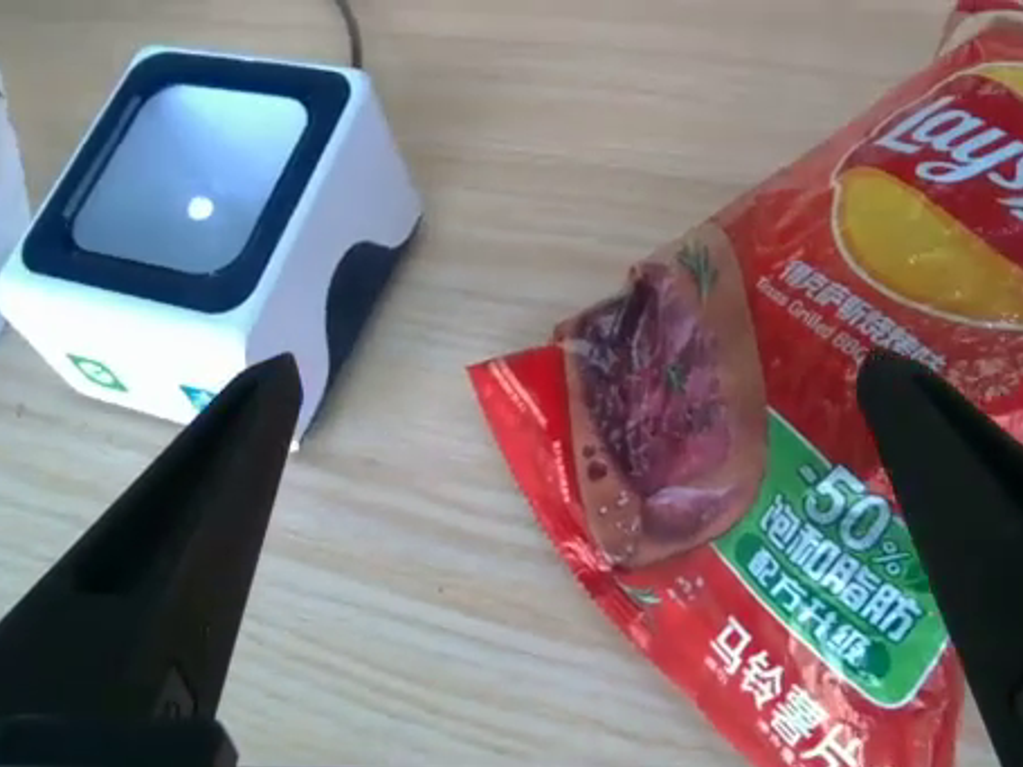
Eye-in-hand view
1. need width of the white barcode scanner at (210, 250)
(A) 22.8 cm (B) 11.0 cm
(B) 11.0 cm
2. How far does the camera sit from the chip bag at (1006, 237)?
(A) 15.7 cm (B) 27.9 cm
(A) 15.7 cm
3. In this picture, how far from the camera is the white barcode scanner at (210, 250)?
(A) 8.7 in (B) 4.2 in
(A) 8.7 in
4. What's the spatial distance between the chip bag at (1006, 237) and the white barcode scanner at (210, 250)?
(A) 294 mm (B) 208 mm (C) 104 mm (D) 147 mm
(B) 208 mm
